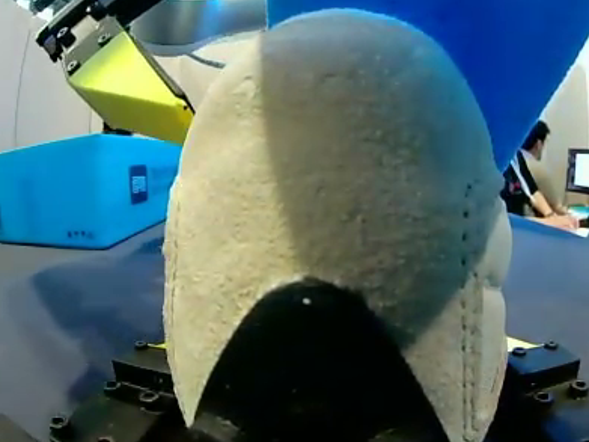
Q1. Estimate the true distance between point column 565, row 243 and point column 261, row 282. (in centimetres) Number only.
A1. 41.2

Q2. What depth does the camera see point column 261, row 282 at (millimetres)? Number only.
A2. 56

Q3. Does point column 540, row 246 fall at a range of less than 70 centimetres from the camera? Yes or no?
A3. Yes.

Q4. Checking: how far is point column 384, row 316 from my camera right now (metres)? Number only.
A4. 0.052

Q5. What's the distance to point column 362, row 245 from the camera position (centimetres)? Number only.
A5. 5.3

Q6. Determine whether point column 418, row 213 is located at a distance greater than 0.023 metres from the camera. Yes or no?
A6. Yes.

